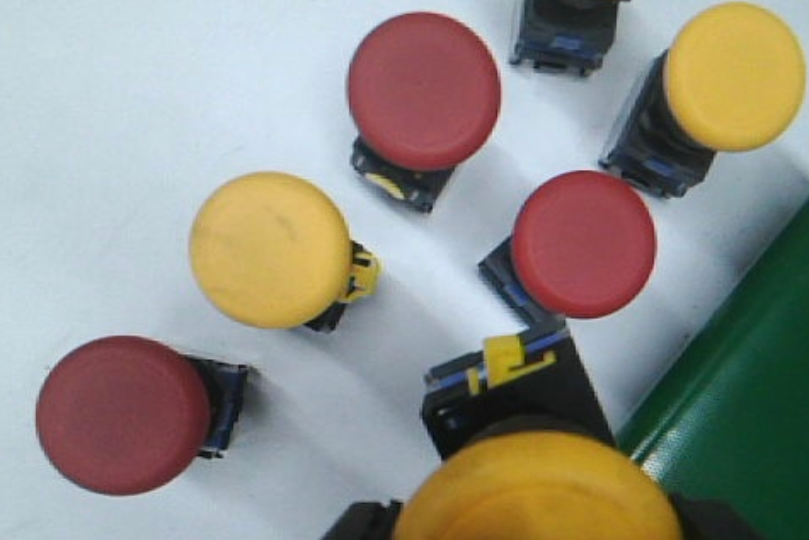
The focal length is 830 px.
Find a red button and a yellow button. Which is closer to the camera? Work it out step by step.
Red button: at (123, 404), depth ≈ 20.2 cm
Yellow button: at (736, 63), depth ≈ 22.2 cm
Depths: 20.2 < 22.2
Answer: red button
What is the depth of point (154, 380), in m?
0.202
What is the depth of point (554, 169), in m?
0.289
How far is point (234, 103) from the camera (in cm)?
27.3
